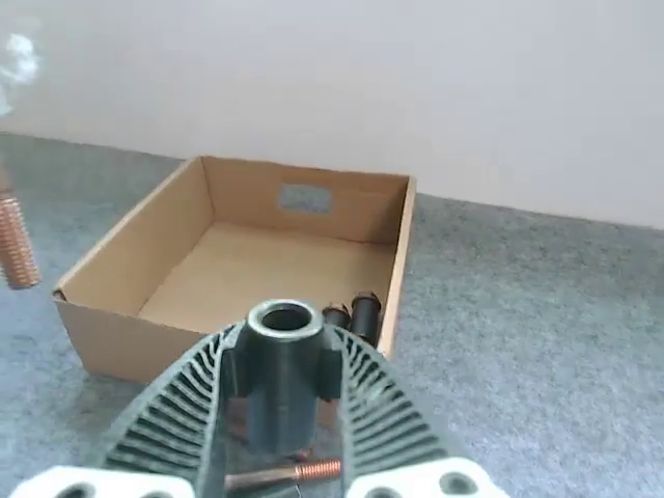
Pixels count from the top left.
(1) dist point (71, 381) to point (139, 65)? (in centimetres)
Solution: About 35 centimeters.
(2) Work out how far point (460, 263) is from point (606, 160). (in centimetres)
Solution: It comes to 16 centimeters.
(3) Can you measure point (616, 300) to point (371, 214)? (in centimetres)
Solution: About 19 centimeters apart.
